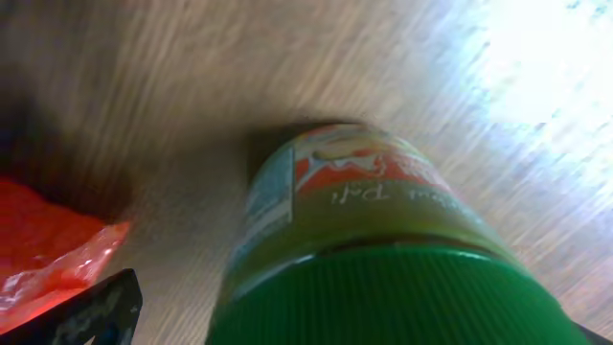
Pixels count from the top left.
the spot at column 163, row 94 observed depth: 9.6 cm.
depth of the spot at column 305, row 218: 6.0 cm.
the spot at column 300, row 28 depth from viewpoint: 8.8 cm.
